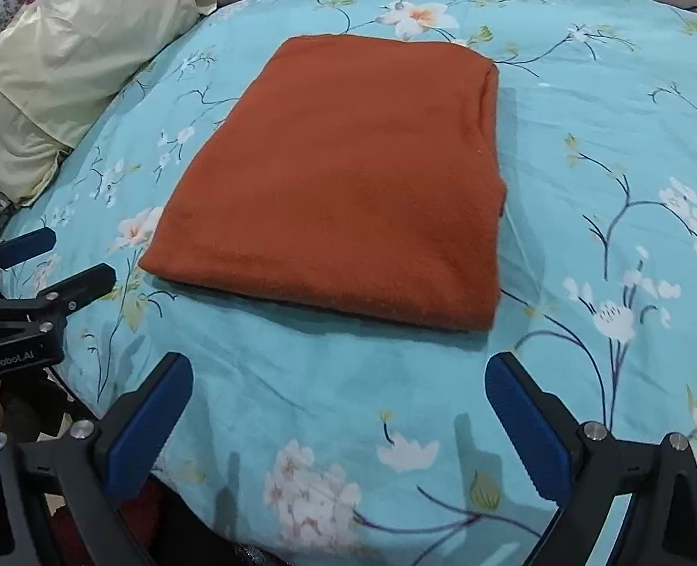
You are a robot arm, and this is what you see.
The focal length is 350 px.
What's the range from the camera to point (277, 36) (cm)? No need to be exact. Approximately 40 cm
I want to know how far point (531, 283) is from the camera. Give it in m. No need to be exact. Approximately 0.16 m
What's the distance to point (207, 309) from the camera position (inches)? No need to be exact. Approximately 9 in
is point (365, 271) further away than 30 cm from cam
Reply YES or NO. NO
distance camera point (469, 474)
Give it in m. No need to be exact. Approximately 0.13 m
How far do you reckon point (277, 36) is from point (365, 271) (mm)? Approximately 428 mm
